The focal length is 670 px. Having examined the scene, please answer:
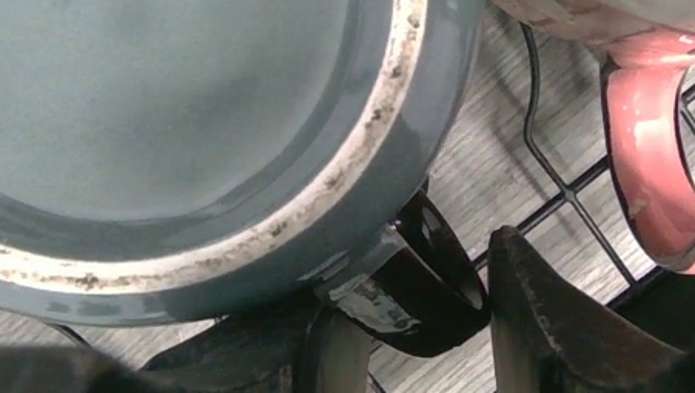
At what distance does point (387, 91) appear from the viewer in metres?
0.07

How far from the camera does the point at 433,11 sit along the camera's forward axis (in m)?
0.07

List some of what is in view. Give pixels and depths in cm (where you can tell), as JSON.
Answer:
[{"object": "dark green cup", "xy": [107, 13], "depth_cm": 7.5}, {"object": "wire floor", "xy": [553, 205]}]

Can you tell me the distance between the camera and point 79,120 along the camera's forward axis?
0.08 metres

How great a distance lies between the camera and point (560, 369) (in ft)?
0.23

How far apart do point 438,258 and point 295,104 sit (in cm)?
4.7

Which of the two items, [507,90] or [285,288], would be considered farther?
[507,90]

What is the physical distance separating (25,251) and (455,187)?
0.13m

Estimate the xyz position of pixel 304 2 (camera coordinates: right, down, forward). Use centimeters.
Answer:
(-0.4, -2.1, 7.2)

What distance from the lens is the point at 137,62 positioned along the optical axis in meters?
0.08

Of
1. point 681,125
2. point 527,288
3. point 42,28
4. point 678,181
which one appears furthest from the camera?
point 681,125

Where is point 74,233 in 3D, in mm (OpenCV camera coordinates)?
(-30, 4, 80)

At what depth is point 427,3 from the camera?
0.239ft

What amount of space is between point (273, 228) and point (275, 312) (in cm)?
2.3

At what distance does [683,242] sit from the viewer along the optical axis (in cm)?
12.4

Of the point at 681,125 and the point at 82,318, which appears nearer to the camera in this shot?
the point at 82,318

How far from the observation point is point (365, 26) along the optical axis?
0.07 m
